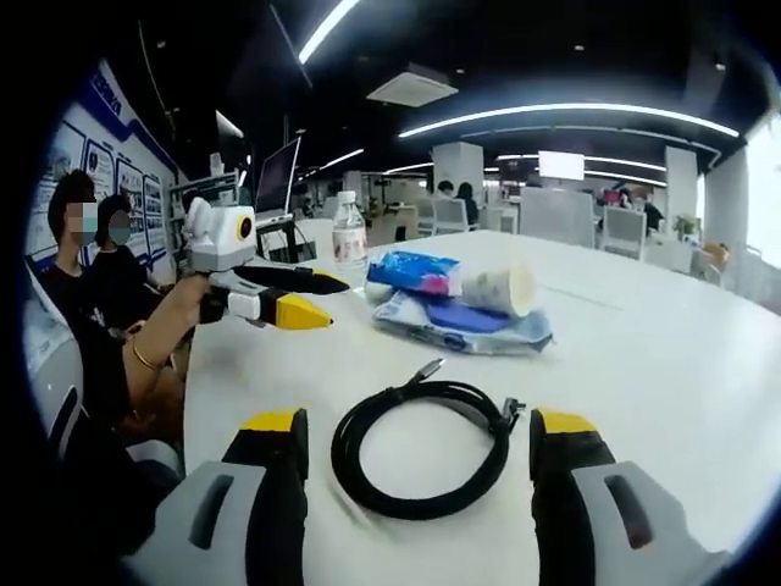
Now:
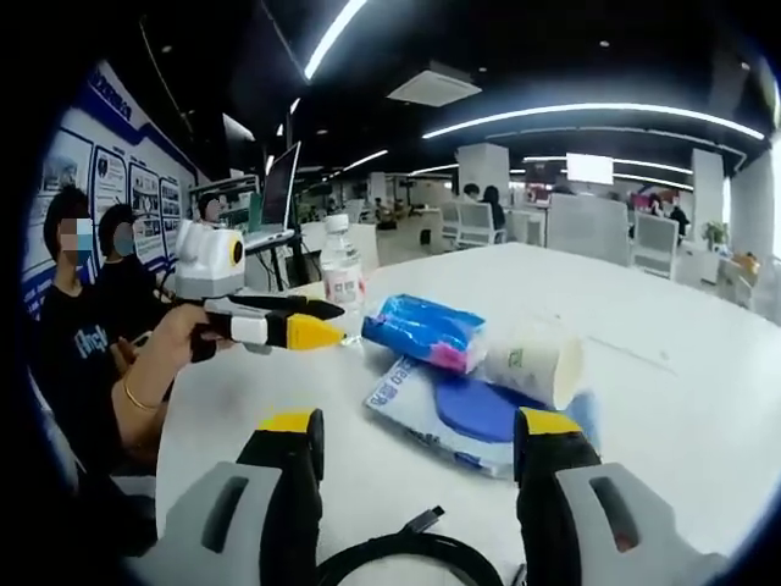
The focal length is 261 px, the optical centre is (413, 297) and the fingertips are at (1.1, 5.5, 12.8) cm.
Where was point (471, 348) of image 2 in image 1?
[451, 278]
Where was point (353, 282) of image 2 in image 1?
[358, 241]
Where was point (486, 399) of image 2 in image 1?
[465, 312]
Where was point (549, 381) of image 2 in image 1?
[506, 289]
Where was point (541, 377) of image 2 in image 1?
[500, 287]
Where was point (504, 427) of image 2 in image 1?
[479, 324]
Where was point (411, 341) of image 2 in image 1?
[407, 275]
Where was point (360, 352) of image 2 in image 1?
[362, 297]
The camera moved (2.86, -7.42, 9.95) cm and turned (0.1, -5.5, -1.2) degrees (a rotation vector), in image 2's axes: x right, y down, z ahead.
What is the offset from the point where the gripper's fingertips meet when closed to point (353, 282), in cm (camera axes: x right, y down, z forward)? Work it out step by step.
Same point in image 1: (358, 241)
Lens distortion: small
Without the rotation = (358, 241) rotated by (-0.1, 5.5, 1.2) degrees = (385, 241)
Shift in y = 241 − 282 = -41 px
Pixels from centre = 241 − 297 = -56 px
Depth = (focal length × move down − pixels from centre × move ahead) ÷ shift = (261 × (-7.42) − (-56) × 9.95) ÷ (-41) = (-1936.62 − (-557.2)) ÷ (-41) = -1379.42 ÷ (-41) = 33.6 cm
Right of the camera ≈ -8.0 cm
Down from the camera ≈ -2.0 cm
Offset = (right, down, depth) − fingertips = (-8.0, -2.0, 33.6) − (1.1, 5.5, 12.8) = (-9.1, -7.5, 20.8) cm
Between the fingers? no
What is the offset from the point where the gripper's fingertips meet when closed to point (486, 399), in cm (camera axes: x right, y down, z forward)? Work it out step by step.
Same point in image 1: (465, 312)
Lens distortion: too large to triangulate
Estimated depth ≈ 22.1 cm
Right of the camera ≈ 6.7 cm
Down from the camera ≈ 9.4 cm
Offset = (right, down, depth) − fingertips = (6.7, 9.4, 22.1) − (1.1, 5.5, 12.8) = (5.6, 3.9, 9.3) cm
Between the fingers? no
